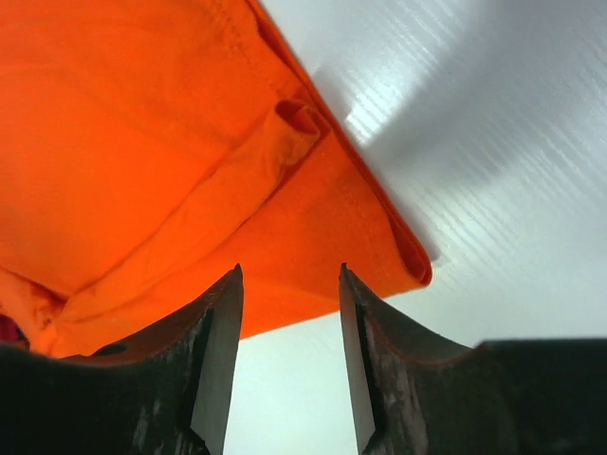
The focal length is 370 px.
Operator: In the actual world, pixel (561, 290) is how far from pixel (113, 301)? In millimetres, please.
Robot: 361 millimetres
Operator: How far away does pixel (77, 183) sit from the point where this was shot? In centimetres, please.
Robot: 29.3 centimetres
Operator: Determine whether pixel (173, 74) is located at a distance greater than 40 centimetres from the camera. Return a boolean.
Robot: False
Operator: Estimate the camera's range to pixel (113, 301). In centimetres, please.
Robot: 35.9 centimetres
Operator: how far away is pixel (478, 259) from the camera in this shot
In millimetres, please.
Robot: 178 millimetres
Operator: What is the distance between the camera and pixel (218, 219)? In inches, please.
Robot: 9.4 inches
